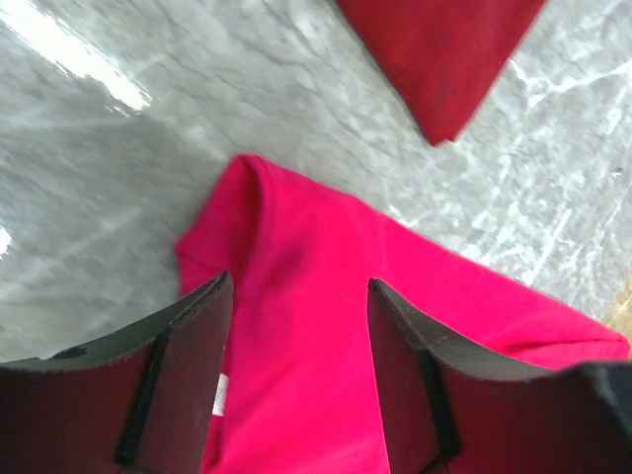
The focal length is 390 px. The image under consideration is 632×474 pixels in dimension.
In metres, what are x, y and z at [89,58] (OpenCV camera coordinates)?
(-0.090, -0.072, 0.152)

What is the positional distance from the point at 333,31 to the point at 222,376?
7.82 inches

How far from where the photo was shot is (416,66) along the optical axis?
21.0 centimetres

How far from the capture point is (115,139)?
16.5 cm

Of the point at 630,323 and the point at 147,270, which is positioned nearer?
the point at 147,270

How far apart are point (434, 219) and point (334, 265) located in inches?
3.94

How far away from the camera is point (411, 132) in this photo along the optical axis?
0.249 m

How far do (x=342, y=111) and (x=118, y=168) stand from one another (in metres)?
0.121

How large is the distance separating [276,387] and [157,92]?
0.578 ft

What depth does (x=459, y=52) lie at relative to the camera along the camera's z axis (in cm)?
21.7

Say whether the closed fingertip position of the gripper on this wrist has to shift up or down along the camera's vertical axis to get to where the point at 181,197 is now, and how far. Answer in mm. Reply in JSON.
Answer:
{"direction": "up", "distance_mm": 38}

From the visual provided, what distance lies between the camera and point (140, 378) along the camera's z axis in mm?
74

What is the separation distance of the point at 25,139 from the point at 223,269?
0.324 feet

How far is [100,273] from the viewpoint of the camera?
177 millimetres

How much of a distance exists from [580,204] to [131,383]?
450 mm

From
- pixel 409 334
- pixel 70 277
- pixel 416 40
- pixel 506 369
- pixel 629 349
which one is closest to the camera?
pixel 506 369

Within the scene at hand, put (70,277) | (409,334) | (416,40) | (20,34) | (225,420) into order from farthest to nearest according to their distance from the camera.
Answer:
(225,420)
(416,40)
(70,277)
(20,34)
(409,334)

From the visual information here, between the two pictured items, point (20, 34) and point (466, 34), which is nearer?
point (20, 34)

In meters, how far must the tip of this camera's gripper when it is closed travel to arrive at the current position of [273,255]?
0.048

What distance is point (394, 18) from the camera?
19.3cm

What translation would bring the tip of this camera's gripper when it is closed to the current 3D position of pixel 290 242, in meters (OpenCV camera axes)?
(-0.006, -0.016, 0.048)

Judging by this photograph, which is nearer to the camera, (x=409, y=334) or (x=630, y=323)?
(x=409, y=334)

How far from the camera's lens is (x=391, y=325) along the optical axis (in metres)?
0.102

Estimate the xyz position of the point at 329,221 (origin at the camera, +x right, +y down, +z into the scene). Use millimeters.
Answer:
(8, -10, 210)

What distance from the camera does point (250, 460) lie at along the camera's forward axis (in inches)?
9.40

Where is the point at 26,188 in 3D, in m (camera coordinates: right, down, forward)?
(-0.116, -0.021, 0.153)

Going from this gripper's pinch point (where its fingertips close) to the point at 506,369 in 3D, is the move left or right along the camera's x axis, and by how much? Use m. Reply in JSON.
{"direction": "right", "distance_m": 0.039}
